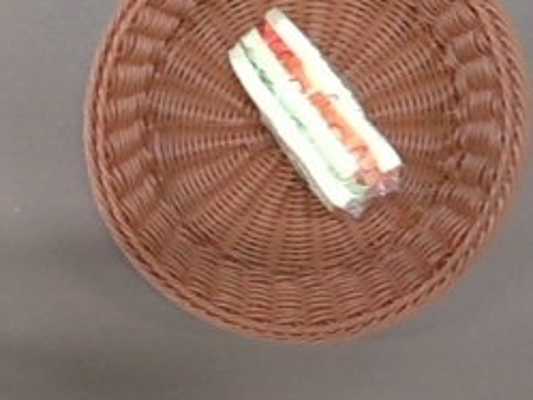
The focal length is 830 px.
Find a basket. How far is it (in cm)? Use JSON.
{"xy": [206, 204], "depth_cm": 60.7}
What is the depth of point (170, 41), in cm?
57.2
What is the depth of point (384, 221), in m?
0.601
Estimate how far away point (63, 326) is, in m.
0.654
